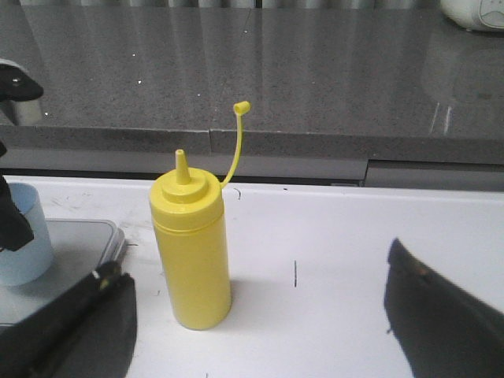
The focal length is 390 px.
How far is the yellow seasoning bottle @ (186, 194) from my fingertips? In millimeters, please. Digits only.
195
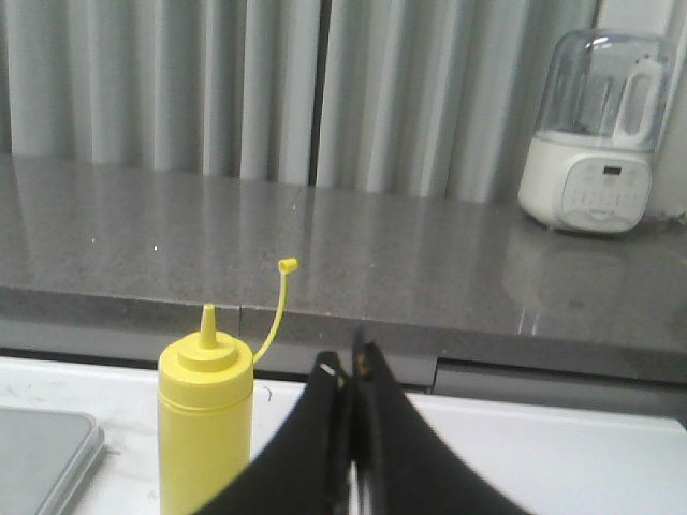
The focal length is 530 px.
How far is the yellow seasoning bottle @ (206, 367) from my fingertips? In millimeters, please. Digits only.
241
